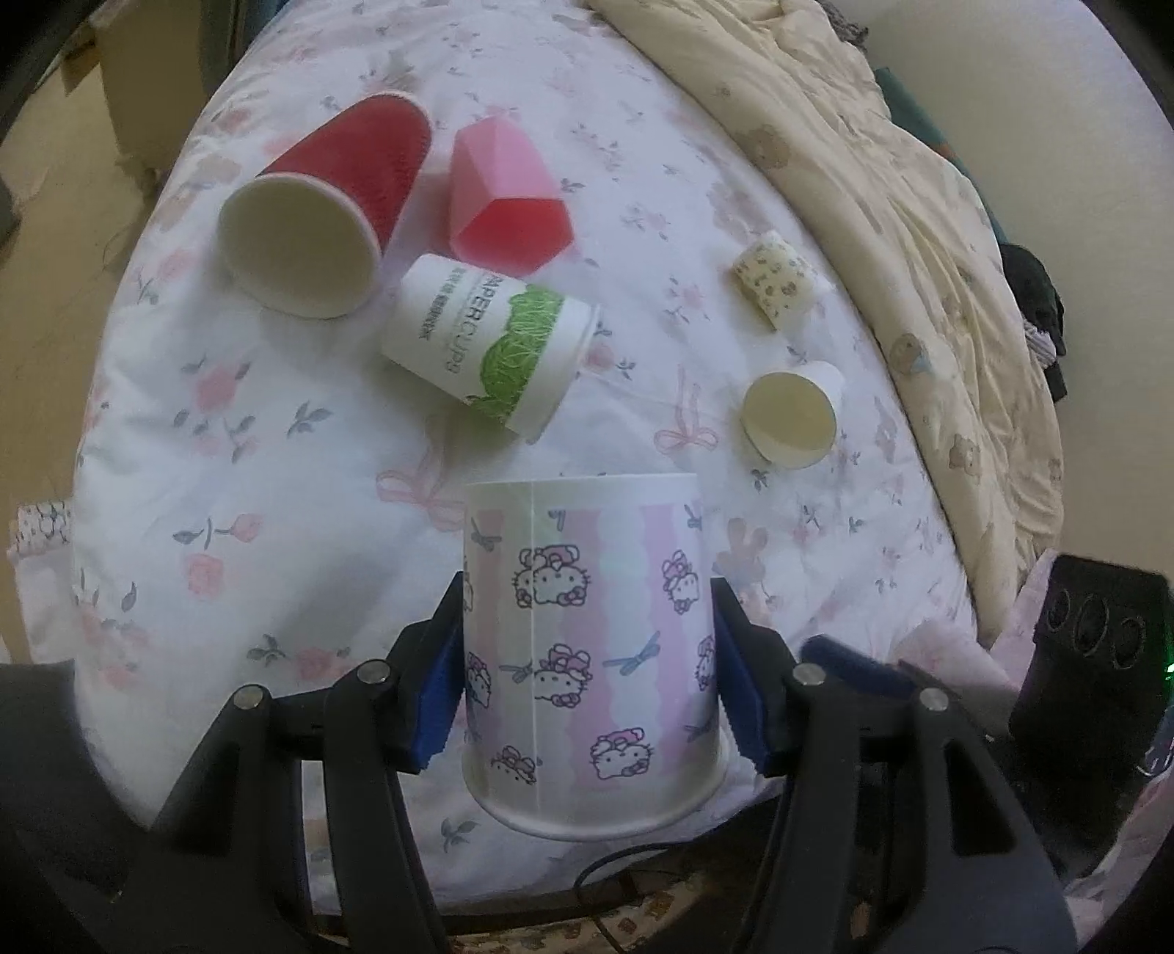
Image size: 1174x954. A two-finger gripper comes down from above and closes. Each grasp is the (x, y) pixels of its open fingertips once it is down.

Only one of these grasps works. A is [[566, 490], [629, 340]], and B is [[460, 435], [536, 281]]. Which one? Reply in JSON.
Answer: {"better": "B", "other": "misses"}

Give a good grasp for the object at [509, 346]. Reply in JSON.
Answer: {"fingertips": [[446, 429], [529, 277]]}

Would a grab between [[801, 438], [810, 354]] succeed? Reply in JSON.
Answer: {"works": false, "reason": "finger_hits_object"}

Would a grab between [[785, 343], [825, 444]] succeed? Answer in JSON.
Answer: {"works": true}

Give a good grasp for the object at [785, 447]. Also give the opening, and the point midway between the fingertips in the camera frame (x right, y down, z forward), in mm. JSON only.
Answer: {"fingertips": [[774, 356], [818, 476]], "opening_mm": 89, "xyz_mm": [142, -38, 286]}

